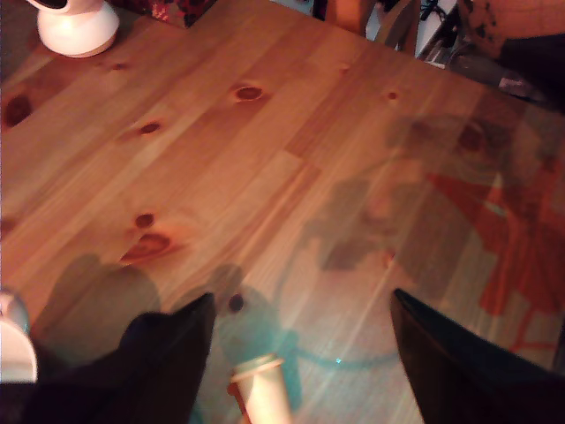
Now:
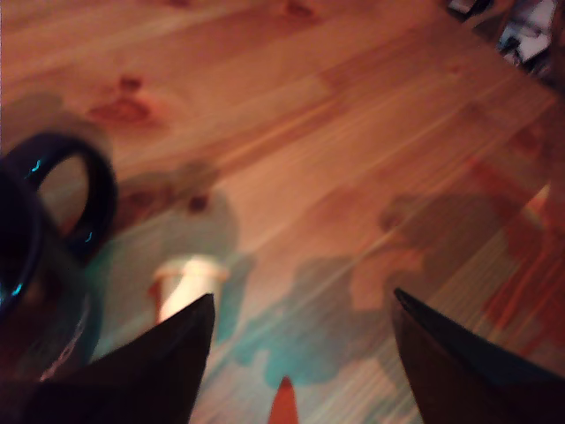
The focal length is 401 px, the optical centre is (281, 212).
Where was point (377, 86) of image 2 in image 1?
[336, 138]
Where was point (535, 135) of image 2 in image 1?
[476, 131]
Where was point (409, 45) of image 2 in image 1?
[348, 87]
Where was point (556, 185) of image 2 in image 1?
[505, 172]
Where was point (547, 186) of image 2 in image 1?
[498, 176]
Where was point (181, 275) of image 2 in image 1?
[251, 377]
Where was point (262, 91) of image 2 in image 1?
[247, 182]
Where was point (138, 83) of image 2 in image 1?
[150, 216]
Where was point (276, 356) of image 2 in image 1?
[340, 403]
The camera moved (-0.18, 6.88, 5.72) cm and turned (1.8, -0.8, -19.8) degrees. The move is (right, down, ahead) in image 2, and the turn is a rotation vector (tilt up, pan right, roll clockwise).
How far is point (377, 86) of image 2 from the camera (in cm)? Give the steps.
Match in image 1: (336, 138)
Lens distortion: small
Corrected for the turn = (336, 138) rotated by (-1.8, 0.8, 19.8) degrees = (361, 174)
Disparity in y = 174 − 86 = 88 px
Pixels from centre = 174 − 212 = -38 px
Depth = (focal length × move down − pixels from centre × move ahead) ÷ disparity = (401 × 6.88 − (-38) × 5.72) ÷ 88 = (2758.88 − (-217.36)) ÷ 88 = 2976.24 ÷ 88 = 33.8 cm
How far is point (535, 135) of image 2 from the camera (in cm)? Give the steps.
Match in image 1: (476, 131)
Lens distortion: small
Corrected for the turn = (476, 131) rotated by (-1.8, 0.8, 19.8) degrees = (496, 215)
Disparity in y = 215 − 135 = 80 px
Pixels from centre = 215 − 212 = 3 px
Depth = (focal length × move down − pixels from centre × move ahead) ÷ disparity = (401 × 6.88 − 3 × 5.72) ÷ 80 = (2758.88 − 17.16) ÷ 80 = 2741.72 ÷ 80 = 34.3 cm
